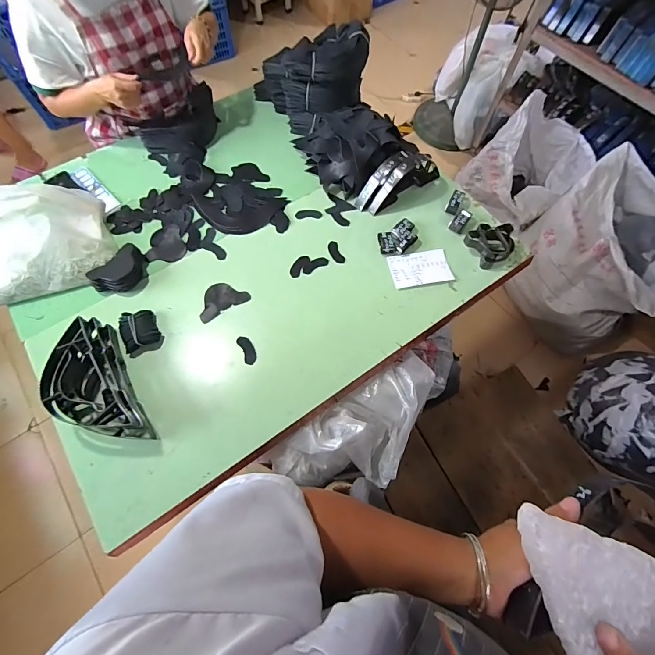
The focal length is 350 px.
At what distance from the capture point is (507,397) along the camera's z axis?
4.539 ft

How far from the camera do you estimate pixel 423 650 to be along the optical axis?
19.0 cm

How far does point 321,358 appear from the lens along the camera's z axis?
0.80 m

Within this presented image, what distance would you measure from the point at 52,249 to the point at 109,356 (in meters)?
0.33

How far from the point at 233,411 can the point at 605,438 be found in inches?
52.99

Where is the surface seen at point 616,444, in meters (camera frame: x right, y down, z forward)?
(1.031, 0.417, 1.248)

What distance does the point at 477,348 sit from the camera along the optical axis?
1590mm

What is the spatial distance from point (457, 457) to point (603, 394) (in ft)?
1.97

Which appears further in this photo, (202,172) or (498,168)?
(498,168)

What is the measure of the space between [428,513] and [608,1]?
1.93 meters

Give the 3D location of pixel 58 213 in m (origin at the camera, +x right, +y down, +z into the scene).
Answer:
(-0.687, -0.291, 0.892)

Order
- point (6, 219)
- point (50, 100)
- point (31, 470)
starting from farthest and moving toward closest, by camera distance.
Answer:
1. point (31, 470)
2. point (50, 100)
3. point (6, 219)

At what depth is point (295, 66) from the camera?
0.95 metres

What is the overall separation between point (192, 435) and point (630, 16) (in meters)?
1.87

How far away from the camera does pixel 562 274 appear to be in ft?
4.62

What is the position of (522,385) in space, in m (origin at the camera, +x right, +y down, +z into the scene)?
(0.778, 0.230, 1.394)

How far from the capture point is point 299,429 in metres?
0.78

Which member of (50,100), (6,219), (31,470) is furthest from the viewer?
(31,470)

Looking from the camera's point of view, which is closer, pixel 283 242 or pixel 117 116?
pixel 283 242

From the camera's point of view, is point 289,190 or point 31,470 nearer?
point 289,190

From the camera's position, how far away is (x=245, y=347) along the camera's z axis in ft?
2.69

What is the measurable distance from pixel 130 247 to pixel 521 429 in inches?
57.31

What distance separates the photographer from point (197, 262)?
91.4 centimetres
